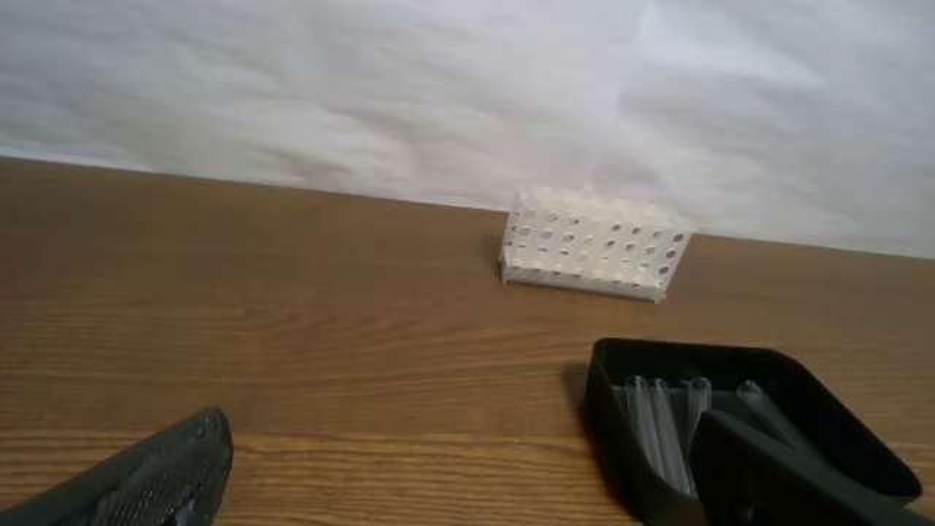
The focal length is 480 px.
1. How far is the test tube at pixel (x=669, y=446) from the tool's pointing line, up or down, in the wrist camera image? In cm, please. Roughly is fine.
19 down
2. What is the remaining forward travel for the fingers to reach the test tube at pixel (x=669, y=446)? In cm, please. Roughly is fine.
18
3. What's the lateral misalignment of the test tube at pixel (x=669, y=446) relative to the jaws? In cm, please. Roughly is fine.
14 right
